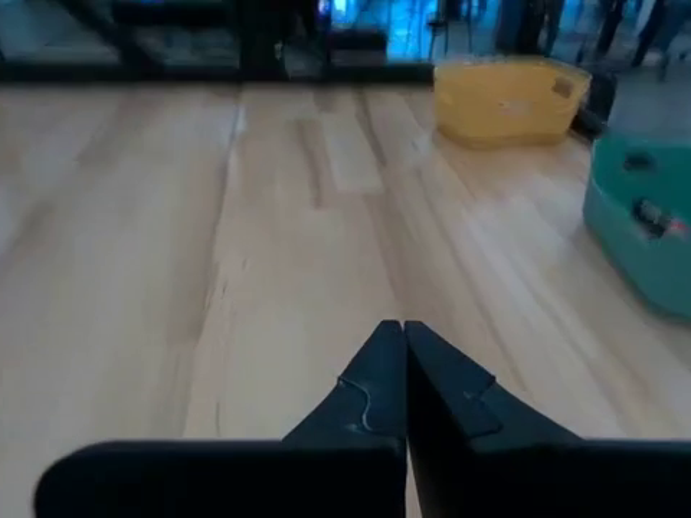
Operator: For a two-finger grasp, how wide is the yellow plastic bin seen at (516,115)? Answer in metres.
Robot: 0.159 metres
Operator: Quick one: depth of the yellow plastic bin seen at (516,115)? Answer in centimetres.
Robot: 48.4 centimetres
